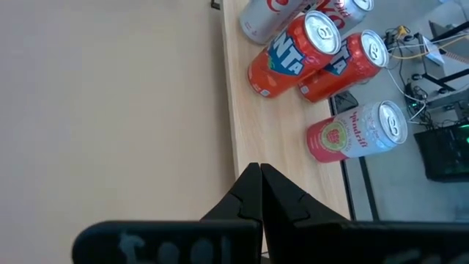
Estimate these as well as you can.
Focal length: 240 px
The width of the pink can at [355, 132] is 6.1 centimeters.
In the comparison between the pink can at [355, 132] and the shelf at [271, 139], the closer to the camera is the pink can.
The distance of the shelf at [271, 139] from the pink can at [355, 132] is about 11.2 centimeters.
